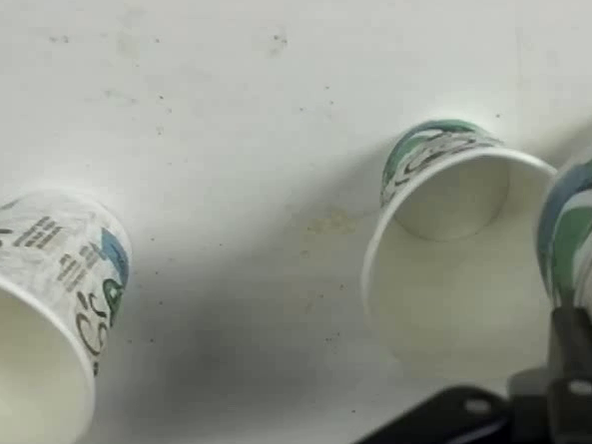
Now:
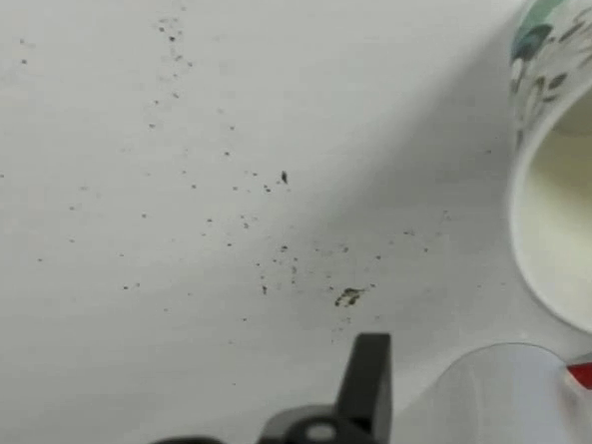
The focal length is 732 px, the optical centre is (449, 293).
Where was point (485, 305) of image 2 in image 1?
out of view
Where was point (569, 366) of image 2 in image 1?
out of view
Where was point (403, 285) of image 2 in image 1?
out of view
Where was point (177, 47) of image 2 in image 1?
out of view
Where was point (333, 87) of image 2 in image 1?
out of view
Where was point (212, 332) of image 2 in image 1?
out of view
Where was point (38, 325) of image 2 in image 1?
out of view
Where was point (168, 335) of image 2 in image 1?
out of view
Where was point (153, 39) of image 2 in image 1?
out of view
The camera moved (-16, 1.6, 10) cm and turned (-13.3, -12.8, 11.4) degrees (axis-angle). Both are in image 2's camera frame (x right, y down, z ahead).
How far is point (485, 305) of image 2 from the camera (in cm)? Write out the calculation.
In image 1: out of view, so can't triangulate
Estimated depth: about 33.1 cm
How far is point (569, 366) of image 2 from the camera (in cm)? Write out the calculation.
In image 1: out of view, so can't triangulate
Estimated depth: about 34.0 cm
